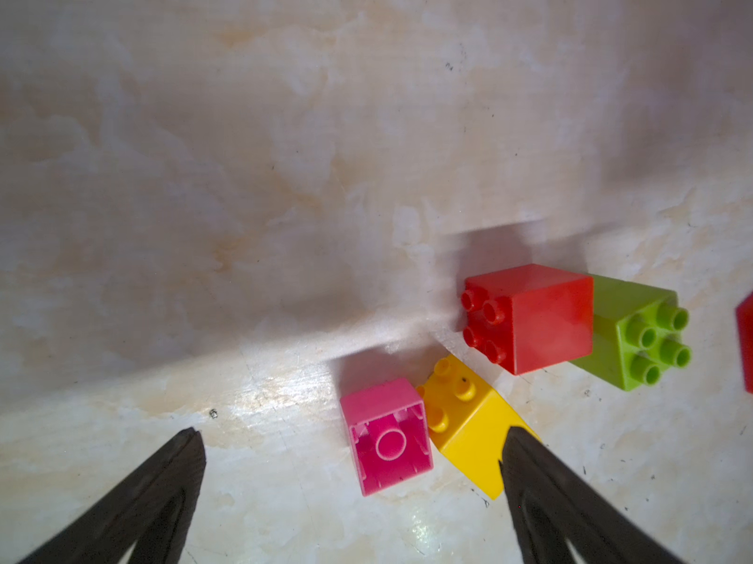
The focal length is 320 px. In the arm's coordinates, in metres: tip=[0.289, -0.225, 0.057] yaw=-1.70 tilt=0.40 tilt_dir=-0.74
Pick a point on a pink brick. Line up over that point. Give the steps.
Pink brick: at (383, 412)
Where the gripper would land: (322, 375)
Offset right in the picture ≈ 0.021 m
Offset up in the picture ≈ -0.006 m
Picture right, in the arm's axes = (cos(yaw), sin(yaw)) = (cos(-1.70), sin(-1.70)) = (-0.129, -0.992)
Picture up, in the arm's axes = (-sin(yaw), cos(yaw)) = (0.992, -0.129)
Move = offset right × picture right + offset up × picture up = 0.021 × (-0.129, -0.992) + (-0.006) × (0.992, -0.129) = (-0.009, -0.020) m
Target = tip + move = (0.289, -0.225) + (-0.009, -0.020) = (0.280, -0.245) m
Length of the move = √((-0.009)² + (-0.020)²) = 0.022 m
Lined up before the move (within 0.02 m)? 0.022 ≥ 0.02, so no
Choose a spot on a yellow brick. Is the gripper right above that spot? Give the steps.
Yellow brick: at (471, 418)
Where the gripper would land: (322, 375)
Offset right in the picture ≈ 0.055 m
Offset up in the picture ≈ -0.009 m
Picture right, in the arm's axes = (cos(yaw), sin(yaw)) = (cos(-1.70), sin(-1.70)) = (-0.129, -0.992)
Picture up, in the arm's axes = (-sin(yaw), cos(yaw)) = (0.992, -0.129)
Move = offset right × picture right + offset up × picture up = 0.055 × (-0.129, -0.992) + (-0.009) × (0.992, -0.129) = (-0.016, -0.053) m
Target = tip + move = (0.289, -0.225) + (-0.016, -0.053) = (0.273, -0.278) m
Length of the move = √((-0.016)² + (-0.053)²) = 0.055 m
Lined up (within 0.02 m)? 0.055 ≥ 0.02, so no
